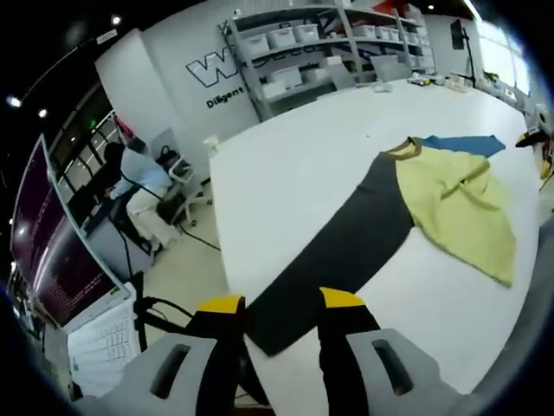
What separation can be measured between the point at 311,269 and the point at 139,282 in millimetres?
258

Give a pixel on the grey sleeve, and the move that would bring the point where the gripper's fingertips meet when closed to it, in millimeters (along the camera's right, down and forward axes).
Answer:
[337,252], offset (89, 19, 145)

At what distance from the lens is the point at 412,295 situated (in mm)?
177

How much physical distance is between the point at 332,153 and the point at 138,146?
218.0 cm

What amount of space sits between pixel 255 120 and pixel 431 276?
265.7cm

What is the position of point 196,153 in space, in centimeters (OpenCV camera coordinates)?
(-111.3, -71.2, 219.4)

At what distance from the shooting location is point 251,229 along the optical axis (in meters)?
0.370

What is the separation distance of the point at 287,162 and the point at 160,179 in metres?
1.525

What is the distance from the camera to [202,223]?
70.47 inches

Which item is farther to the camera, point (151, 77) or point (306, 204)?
point (151, 77)

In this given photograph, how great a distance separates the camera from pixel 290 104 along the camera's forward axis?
2326 mm

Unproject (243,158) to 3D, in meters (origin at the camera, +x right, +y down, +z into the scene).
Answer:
(-0.135, -0.179, 0.643)

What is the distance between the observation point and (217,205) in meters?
0.475

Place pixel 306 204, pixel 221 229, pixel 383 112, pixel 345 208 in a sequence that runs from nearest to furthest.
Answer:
pixel 345 208, pixel 306 204, pixel 221 229, pixel 383 112

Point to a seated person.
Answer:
(142, 187)

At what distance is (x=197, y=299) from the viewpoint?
115.4 cm

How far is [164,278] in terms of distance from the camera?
54.79 inches

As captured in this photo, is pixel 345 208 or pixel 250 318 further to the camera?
pixel 345 208

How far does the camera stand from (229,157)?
70.0 centimetres
